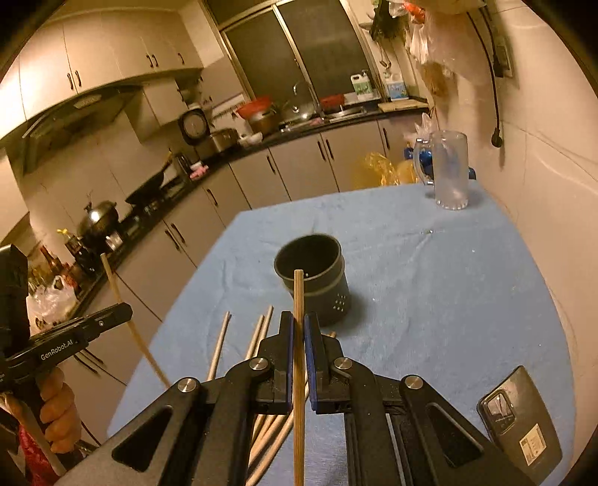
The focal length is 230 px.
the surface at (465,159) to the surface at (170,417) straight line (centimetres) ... 50.6
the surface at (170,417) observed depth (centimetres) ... 5.0
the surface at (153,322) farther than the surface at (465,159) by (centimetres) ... 62.5
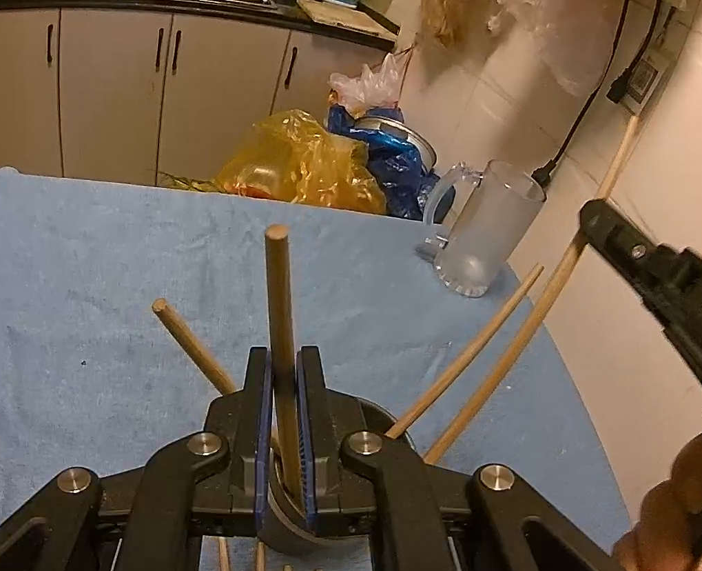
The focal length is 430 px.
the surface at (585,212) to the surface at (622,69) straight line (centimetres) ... 54.1
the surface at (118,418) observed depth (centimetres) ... 26.3
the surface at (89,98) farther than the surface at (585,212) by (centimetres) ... 91.4
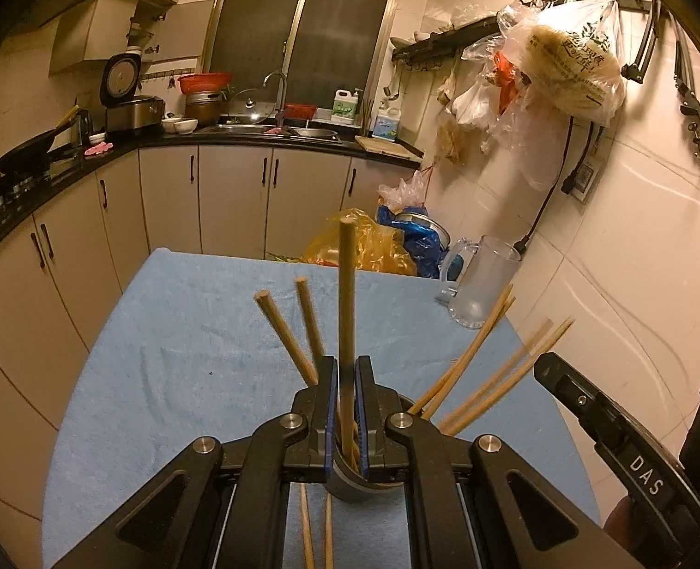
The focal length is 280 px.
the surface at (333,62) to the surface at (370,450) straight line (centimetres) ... 199.6
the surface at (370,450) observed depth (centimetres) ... 6.6
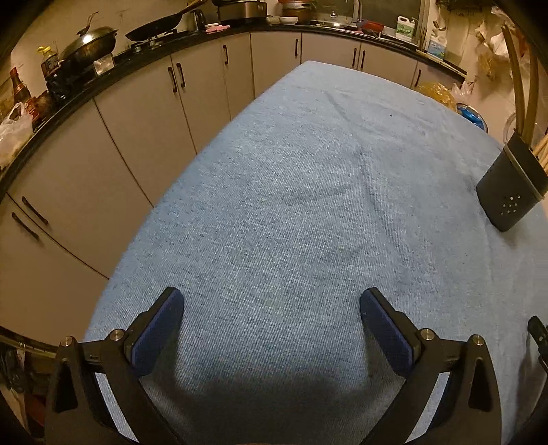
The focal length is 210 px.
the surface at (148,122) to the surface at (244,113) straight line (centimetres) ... 69.1
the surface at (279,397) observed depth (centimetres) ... 8.1
